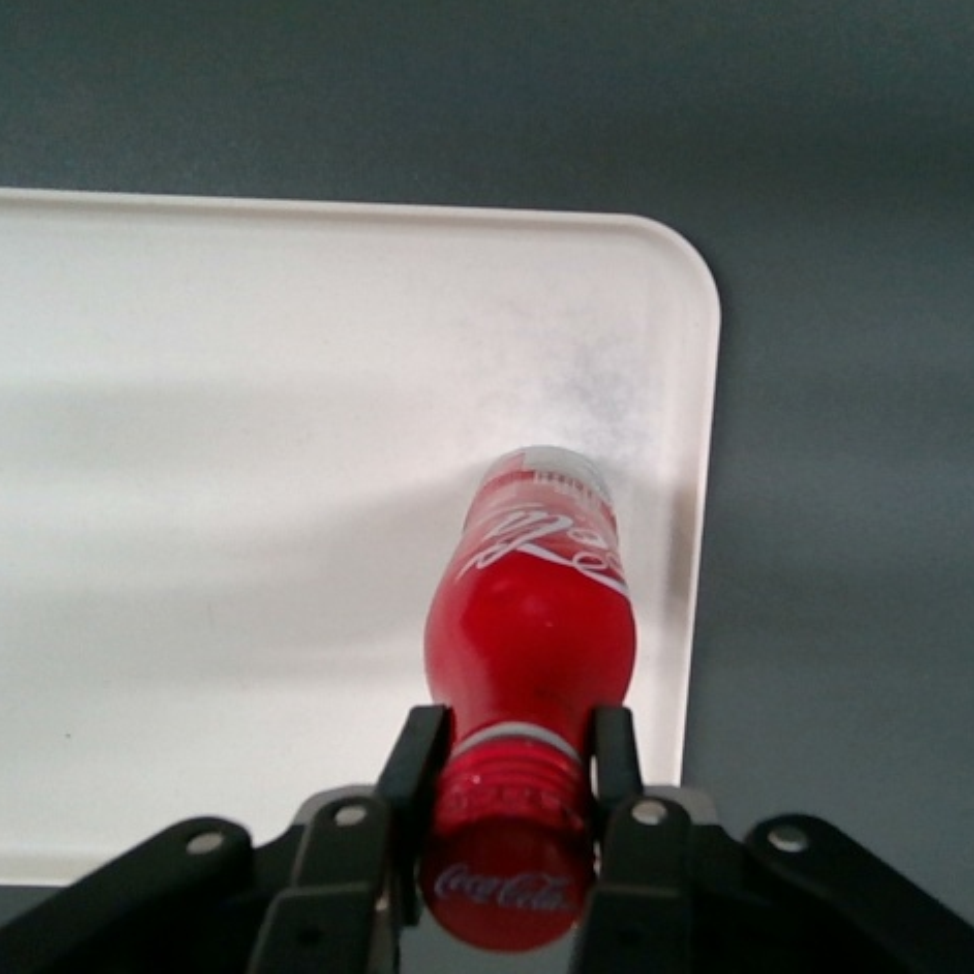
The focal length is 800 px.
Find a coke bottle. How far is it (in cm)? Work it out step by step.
Position in the image: (532, 621)
Endpoints: (434, 699), (622, 700)
Apparent size = √((622 - 434)² + (700 - 699)²) = 188 px
Real size ≈ 3.9 cm
Depth = focal length × real size / apparent size = 800 × 3.9 / 188 = 16.6 cm
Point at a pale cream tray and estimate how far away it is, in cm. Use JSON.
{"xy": [201, 499], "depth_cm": 29.1}
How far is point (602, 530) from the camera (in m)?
0.221
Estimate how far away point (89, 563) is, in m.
0.296
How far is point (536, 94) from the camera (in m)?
0.262
